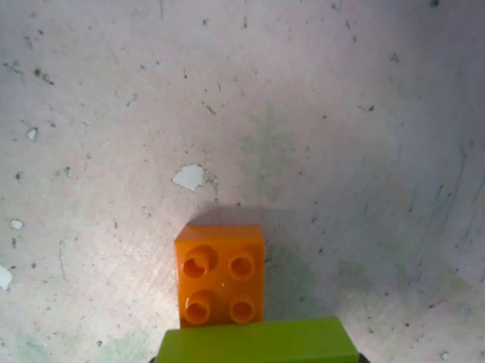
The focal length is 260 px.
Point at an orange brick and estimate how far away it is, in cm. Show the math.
Pixel: (219, 253)
Endpoints: (177, 277), (263, 271)
Apparent size = sqrt((263 - 177)^2 + (277 - 271)^2) = 86 px
True size: about 2.8 cm
Distance from the camera = focal length * true size / apparent size = 260 * 2.8 / 86 = 8.5 cm
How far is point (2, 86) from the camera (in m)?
0.096
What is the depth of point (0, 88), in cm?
9.6
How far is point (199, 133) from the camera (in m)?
0.102
